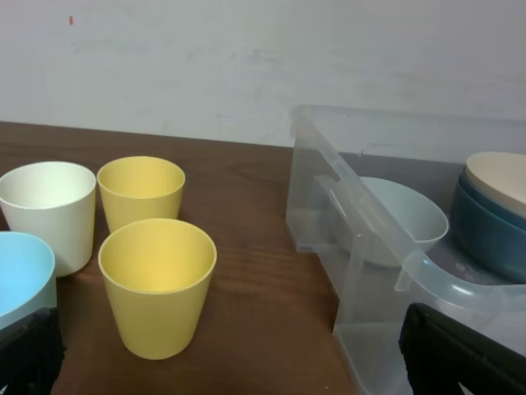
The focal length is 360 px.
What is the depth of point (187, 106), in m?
0.576
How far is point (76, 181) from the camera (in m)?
0.322
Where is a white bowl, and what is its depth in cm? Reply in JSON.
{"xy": [525, 181], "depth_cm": 36.9}
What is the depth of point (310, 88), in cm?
56.2
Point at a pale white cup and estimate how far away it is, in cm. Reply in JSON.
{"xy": [45, 191], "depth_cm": 32.5}
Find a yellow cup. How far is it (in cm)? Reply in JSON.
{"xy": [158, 254], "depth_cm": 27.3}
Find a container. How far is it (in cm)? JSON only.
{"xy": [409, 148], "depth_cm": 40.2}
